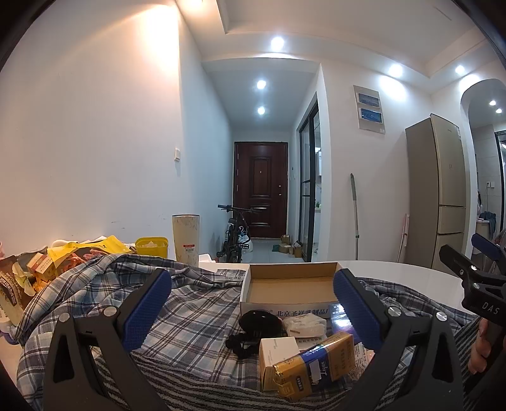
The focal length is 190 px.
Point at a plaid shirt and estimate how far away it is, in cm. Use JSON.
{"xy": [190, 303], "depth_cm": 33.8}
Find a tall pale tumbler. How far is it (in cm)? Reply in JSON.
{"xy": [186, 240], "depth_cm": 51.3}
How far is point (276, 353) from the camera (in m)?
0.17
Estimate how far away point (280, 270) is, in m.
0.48
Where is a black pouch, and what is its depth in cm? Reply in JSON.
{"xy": [261, 322], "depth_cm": 25.5}
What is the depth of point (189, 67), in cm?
130.0
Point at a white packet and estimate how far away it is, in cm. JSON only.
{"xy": [305, 326], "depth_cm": 22.9}
